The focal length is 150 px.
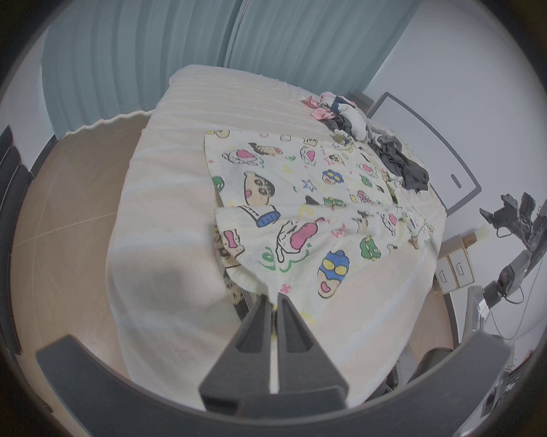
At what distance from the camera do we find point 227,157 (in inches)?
8.02

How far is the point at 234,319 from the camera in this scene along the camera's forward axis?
107 mm

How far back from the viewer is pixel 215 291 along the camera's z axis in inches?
4.58

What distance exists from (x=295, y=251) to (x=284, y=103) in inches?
23.56

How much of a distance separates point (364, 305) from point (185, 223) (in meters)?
0.229

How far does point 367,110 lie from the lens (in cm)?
141.2

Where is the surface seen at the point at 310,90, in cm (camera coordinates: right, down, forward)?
(40.3, -138.3, 126.2)

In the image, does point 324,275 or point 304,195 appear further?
point 304,195

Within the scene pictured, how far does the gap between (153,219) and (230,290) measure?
4.35 inches

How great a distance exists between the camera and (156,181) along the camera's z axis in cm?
15.5

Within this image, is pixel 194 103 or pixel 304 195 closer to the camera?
pixel 304 195

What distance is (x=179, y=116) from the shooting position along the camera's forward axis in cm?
24.4

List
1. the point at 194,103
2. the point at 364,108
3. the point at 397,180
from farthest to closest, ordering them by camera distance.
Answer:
the point at 364,108
the point at 397,180
the point at 194,103

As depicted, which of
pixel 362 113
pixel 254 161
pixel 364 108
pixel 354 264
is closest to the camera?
pixel 354 264

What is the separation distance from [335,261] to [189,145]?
0.260 m

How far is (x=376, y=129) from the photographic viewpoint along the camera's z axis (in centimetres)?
65.3

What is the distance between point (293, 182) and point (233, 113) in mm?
260

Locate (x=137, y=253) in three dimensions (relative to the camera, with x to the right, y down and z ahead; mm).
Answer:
(-131, 34, 110)

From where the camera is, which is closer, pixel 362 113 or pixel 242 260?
pixel 242 260

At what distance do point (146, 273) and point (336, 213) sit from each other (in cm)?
20.8

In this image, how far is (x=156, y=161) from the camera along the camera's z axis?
0.172 meters

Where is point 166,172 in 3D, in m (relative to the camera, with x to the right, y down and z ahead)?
(-0.141, -0.061, 0.166)

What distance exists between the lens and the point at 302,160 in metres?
0.258
